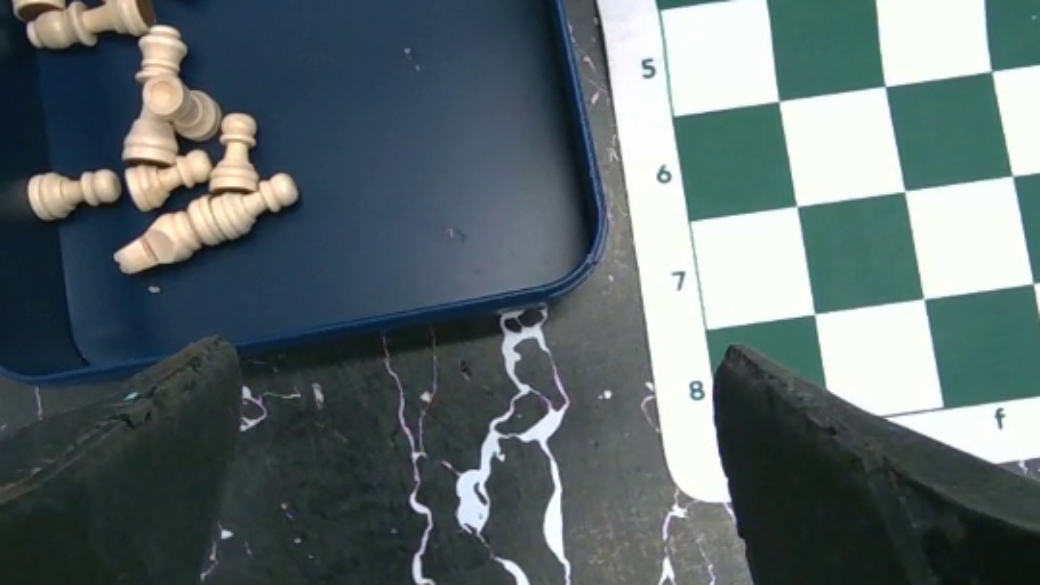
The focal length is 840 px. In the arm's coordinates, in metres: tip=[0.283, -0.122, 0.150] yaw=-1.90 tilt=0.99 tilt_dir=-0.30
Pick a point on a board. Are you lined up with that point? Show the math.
Board: pixel (960, 8)
Spot straight below the gripper: (494, 361)
Error right in the picture ≈ 0.161 m
Error up in the picture ≈ 0.122 m
Picture right, in the arm's axes = (cos(yaw), sin(yaw)) = (cos(-1.90), sin(-1.90)) = (-0.323, -0.946)
Picture up, in the arm's axes = (-sin(yaw), cos(yaw)) = (0.946, -0.323)
Move = error right · picture right + error up · picture up = 0.161 · (-0.323, -0.946) + 0.122 · (0.946, -0.323) = (0.063, -0.192) m
Goal = tip + move = (0.283, -0.122) + (0.063, -0.192) = (0.346, -0.314) m
Distance to move = √(0.063² + (-0.192)²) = 0.202 m
Lined up (within 0.02 m)? 0.202 ≥ 0.02, so no
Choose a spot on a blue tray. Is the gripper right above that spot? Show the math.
Blue tray: pixel (374, 31)
Spot straight below the gripper: (494, 361)
Error right in the picture ≈ -0.043 m
Error up in the picture ≈ 0.115 m
Picture right, in the arm's axes = (cos(yaw), sin(yaw)) = (cos(-1.90), sin(-1.90)) = (-0.323, -0.946)
Picture up, in the arm's axes = (-sin(yaw), cos(yaw)) = (0.946, -0.323)
Move = error right · picture right + error up · picture up = -0.043 · (-0.323, -0.946) + 0.115 · (0.946, -0.323) = (0.123, 0.004) m
Goal = tip + move = (0.283, -0.122) + (0.123, 0.004) = (0.406, -0.118) m
Distance to move = √(0.123² + 0.004²) = 0.123 m
Lined up (within 0.02 m)? 0.123 ≥ 0.02, so no
